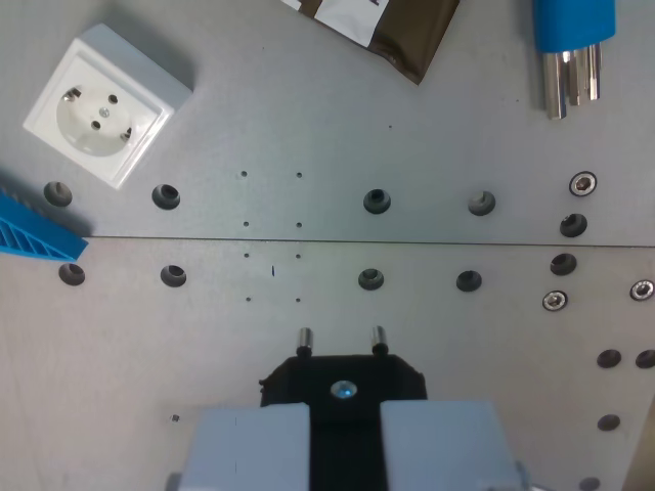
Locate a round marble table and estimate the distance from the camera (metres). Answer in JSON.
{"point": null, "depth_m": null}

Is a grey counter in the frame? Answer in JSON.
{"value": true}

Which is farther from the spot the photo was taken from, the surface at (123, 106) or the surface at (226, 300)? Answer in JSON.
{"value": "surface at (226, 300)"}

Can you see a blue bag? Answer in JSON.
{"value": false}

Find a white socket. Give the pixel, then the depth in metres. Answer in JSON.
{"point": [102, 104], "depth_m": 0.346}

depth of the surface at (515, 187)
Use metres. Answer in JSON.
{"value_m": 0.413}

